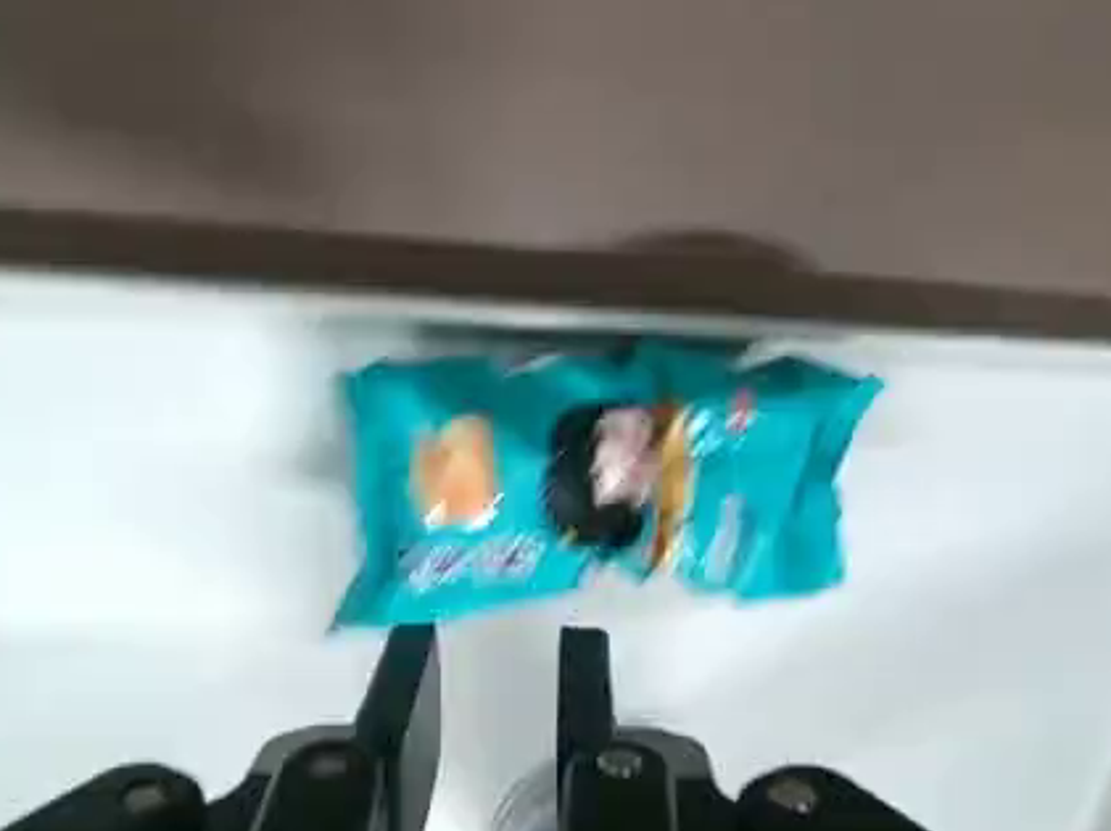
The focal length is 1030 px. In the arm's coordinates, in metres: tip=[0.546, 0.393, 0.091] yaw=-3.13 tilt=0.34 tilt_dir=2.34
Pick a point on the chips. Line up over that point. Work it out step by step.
Chips: pixel (595, 486)
Spot straight below the gripper: (457, 507)
Gap right in the picture ≈ 0.028 m
Gap up in the picture ≈ 0.001 m
Picture right, in the arm's axes = (cos(yaw), sin(yaw)) = (cos(-3.13), sin(-3.13)) = (-1.000, -0.012)
Picture up, in the arm's axes = (-sin(yaw), cos(yaw)) = (0.012, -1.000)
Move = gap right × picture right + gap up × picture up = 0.028 × (-1.000, -0.012) + 0.001 × (0.012, -1.000) = (-0.028, -0.001) m
Goal = tip + move = (0.546, 0.393) + (-0.028, -0.001) = (0.518, 0.392) m
Length of the move = √((-0.028)² + (-0.001)²) = 0.028 m
Lined up already (within 0.02 m)? 0.028 ≥ 0.02, so no
